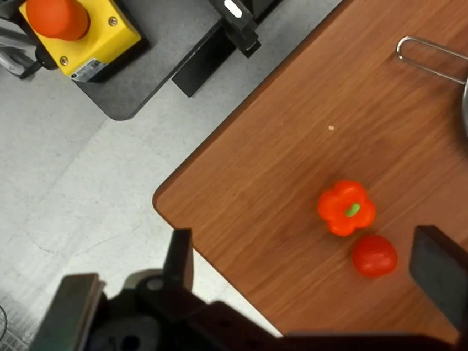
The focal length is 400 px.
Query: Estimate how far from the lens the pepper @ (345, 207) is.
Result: The range from the camera to the pepper @ (345, 207) is 34.9 centimetres.
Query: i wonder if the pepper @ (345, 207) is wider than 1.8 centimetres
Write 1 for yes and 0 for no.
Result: 1
